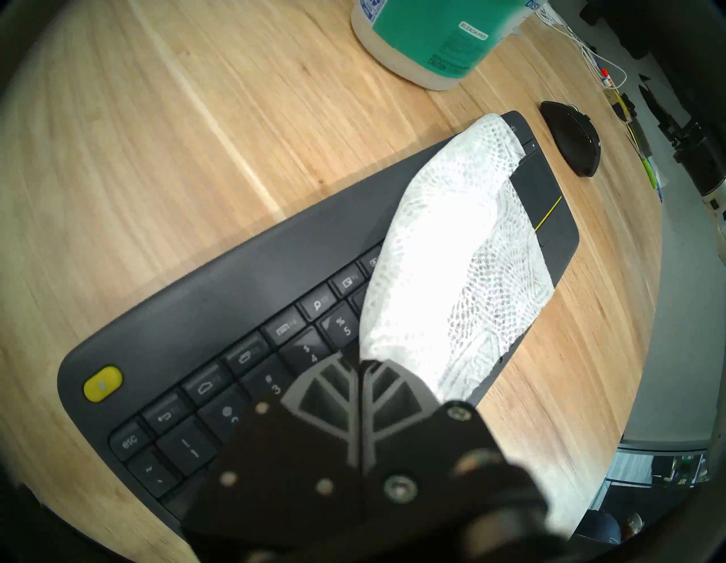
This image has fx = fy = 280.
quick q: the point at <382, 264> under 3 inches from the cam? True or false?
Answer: false
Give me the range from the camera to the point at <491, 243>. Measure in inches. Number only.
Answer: 6.7
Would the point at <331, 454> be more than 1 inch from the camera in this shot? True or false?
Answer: true
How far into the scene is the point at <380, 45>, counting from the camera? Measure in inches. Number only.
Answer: 6.8
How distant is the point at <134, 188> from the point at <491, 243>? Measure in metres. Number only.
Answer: 0.195
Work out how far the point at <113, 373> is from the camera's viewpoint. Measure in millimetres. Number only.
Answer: 77
